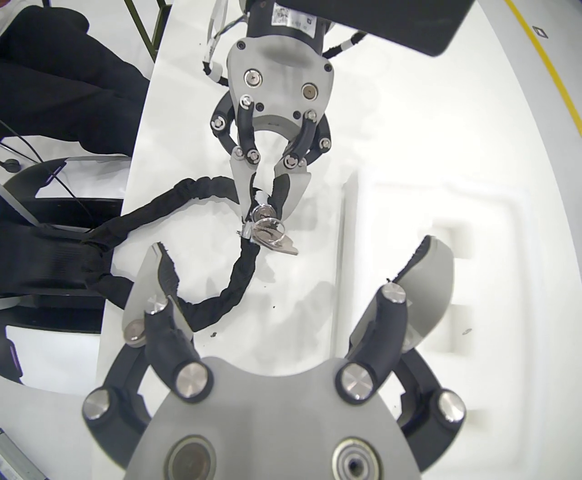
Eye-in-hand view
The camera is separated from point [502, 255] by 21.6cm.
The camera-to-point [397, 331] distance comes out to 7.0cm.
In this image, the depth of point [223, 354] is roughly 22.9cm.
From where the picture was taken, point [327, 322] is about 23.6cm away.
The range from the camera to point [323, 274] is 24.9cm.
